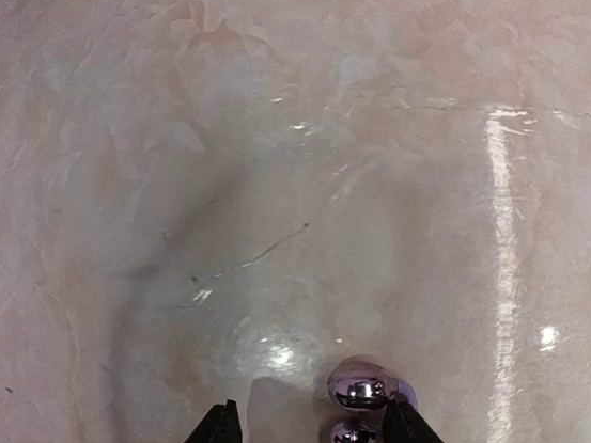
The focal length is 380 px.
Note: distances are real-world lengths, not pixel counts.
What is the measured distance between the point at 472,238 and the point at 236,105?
92 mm

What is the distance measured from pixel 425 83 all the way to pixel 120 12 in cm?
15.1

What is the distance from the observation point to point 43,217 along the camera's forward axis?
0.14 meters

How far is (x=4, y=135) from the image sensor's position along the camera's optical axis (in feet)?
0.52

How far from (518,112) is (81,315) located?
0.18 m

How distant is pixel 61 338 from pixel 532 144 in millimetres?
189

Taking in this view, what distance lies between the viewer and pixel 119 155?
137 millimetres

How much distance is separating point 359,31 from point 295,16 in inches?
1.06

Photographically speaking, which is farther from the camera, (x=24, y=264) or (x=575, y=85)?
(x=24, y=264)

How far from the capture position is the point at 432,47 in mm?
122

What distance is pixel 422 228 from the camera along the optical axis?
0.11 m

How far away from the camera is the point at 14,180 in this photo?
148 millimetres

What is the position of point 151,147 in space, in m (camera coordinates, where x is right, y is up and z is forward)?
(-0.055, 0.028, 0.134)

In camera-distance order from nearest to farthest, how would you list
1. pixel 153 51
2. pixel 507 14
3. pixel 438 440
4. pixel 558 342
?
1. pixel 438 440
2. pixel 558 342
3. pixel 507 14
4. pixel 153 51

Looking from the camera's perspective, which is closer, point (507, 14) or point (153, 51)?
point (507, 14)

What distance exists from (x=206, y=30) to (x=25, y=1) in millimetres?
178

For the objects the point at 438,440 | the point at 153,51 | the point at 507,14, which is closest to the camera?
the point at 438,440

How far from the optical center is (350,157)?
11.9cm

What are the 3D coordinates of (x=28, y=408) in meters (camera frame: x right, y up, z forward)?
(-0.119, -0.081, 0.123)

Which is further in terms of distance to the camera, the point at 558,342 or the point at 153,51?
the point at 153,51

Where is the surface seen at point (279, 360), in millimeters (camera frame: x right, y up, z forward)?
(-5, -42, 110)

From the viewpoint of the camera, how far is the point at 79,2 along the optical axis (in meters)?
0.17

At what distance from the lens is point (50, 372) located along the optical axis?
124mm
